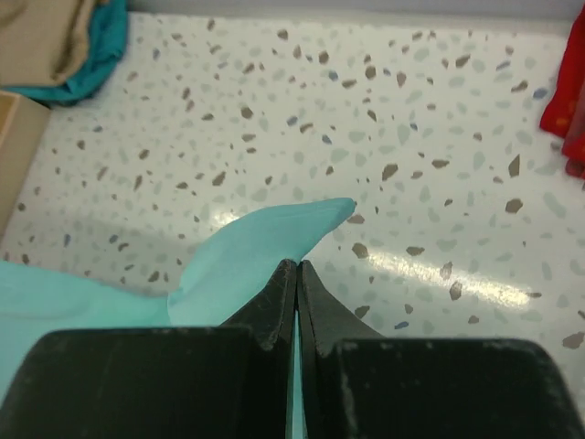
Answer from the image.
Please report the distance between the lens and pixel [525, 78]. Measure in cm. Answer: Approximately 41.4 cm.
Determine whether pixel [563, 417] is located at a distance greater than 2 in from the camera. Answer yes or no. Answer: No.
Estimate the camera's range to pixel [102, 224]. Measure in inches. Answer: Approximately 21.3 in.
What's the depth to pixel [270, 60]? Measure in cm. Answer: Approximately 51.5 cm.
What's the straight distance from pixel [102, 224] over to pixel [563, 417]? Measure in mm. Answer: Approximately 604 mm.
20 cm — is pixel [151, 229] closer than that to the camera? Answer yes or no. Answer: No.
